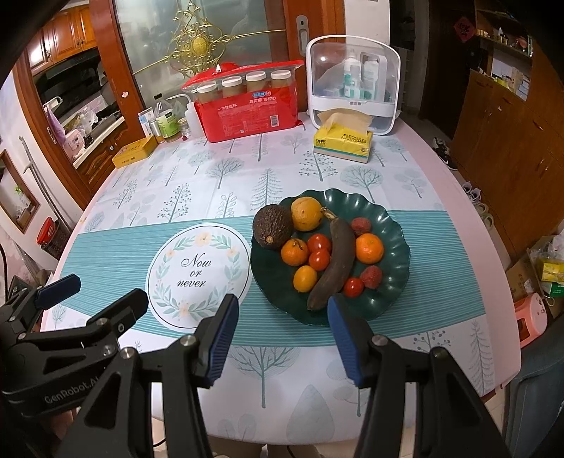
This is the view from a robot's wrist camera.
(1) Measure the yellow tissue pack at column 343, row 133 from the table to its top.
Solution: 4.0 inches.
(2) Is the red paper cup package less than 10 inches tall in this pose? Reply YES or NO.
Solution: YES.
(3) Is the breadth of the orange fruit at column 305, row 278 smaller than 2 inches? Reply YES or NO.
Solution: YES.
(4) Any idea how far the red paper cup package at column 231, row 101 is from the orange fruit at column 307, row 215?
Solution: 16.1 inches.
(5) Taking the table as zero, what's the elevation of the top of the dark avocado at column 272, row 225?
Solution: 2.7 inches.
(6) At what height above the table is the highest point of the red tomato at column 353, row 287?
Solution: 1.0 inches.
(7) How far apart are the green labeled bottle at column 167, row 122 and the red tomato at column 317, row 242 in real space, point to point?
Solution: 26.9 inches.
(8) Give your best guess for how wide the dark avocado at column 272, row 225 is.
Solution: 2.2 inches.
